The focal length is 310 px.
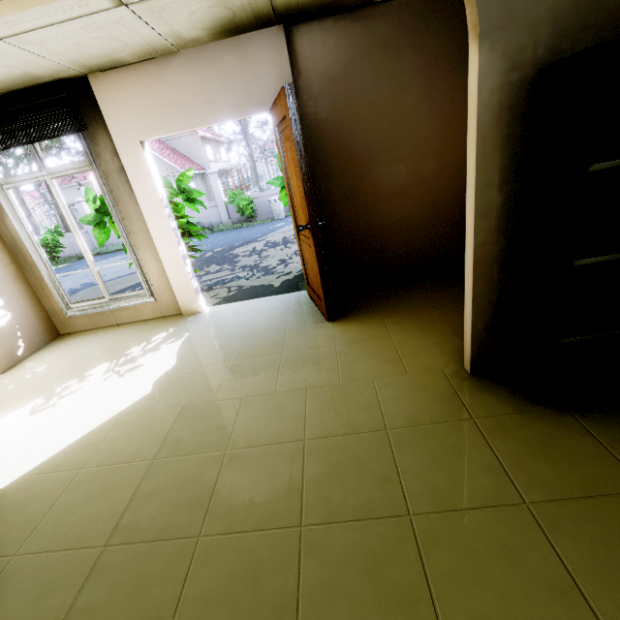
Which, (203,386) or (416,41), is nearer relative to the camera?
(203,386)

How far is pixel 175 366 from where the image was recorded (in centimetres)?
303

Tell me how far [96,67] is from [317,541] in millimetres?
4361

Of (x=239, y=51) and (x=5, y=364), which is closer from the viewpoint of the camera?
(x=239, y=51)

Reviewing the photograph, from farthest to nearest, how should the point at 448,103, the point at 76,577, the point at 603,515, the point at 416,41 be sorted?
the point at 448,103, the point at 416,41, the point at 76,577, the point at 603,515

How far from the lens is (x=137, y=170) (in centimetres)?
353

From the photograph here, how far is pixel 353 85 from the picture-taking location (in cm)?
320

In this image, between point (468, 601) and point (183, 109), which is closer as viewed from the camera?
point (468, 601)

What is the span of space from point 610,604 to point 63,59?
4864 millimetres

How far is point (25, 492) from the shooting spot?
6.39ft

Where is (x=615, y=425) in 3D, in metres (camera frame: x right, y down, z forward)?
(1.58, 0.60, 1.60)

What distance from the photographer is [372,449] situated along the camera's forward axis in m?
1.75

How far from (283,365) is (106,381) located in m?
1.81

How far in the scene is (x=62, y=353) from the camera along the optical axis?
12.7 ft

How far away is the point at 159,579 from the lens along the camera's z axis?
1356 millimetres

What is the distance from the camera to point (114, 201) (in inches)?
146

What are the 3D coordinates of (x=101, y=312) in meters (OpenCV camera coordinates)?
(-2.92, 0.03, 4.34)

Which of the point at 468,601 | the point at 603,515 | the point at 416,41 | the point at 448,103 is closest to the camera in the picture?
the point at 468,601

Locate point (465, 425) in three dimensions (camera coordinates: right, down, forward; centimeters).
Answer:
(89, 66, 177)

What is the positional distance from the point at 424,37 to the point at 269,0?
1540mm

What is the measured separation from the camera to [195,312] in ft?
14.0

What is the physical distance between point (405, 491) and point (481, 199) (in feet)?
5.10

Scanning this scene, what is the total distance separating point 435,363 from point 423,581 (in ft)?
4.59
